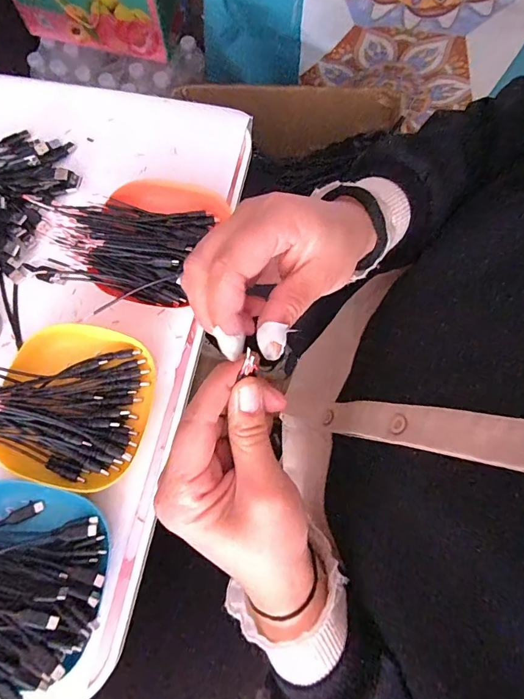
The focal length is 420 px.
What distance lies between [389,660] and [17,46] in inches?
44.38

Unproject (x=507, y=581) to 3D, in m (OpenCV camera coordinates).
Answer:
(0.141, 0.131, 0.272)

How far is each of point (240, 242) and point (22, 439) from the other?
294 mm

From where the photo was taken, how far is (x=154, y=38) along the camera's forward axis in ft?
2.473

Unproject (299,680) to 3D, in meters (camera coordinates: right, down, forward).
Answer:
(0.019, 0.175, 0.254)

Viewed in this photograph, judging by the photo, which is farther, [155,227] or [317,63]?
[317,63]

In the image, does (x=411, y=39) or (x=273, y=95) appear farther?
(x=273, y=95)

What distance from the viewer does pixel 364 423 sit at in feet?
0.962

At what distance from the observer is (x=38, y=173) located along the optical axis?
0.440 metres

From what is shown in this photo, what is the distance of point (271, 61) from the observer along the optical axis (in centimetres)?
67.5

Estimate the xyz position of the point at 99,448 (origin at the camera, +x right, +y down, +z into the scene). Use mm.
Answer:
(-143, 83, 377)

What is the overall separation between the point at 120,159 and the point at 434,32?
500 millimetres

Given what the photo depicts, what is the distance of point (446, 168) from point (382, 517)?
0.832 feet

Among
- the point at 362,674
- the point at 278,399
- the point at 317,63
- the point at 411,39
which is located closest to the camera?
the point at 278,399

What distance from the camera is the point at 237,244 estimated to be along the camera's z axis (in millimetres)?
201

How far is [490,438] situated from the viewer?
0.217 metres

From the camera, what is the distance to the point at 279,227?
0.206 meters

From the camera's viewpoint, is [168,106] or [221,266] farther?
[168,106]

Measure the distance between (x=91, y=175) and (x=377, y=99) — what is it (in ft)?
1.759

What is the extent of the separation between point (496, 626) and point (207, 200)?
0.402 meters

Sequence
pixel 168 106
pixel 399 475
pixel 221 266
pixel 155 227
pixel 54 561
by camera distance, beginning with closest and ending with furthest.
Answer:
pixel 221 266 < pixel 399 475 < pixel 54 561 < pixel 155 227 < pixel 168 106

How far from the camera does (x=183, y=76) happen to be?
0.848 m

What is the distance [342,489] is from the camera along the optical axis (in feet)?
1.049
